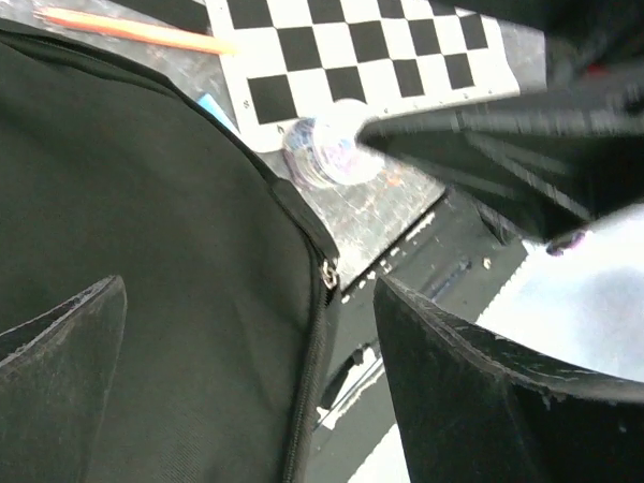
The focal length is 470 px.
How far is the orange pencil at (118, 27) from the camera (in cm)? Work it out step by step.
Actual size ≈ 13.5 cm
Edges: (36, 12), (236, 49)
Size in pixels = √((236 - 36)² + (49 - 12)²) = 203 px
Distance from the camera = focal length · actual size / size in pixels = 470 · 13.5 / 203 = 31.3 cm
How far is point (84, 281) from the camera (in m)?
0.201
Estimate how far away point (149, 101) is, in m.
0.211
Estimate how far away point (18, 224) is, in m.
0.191
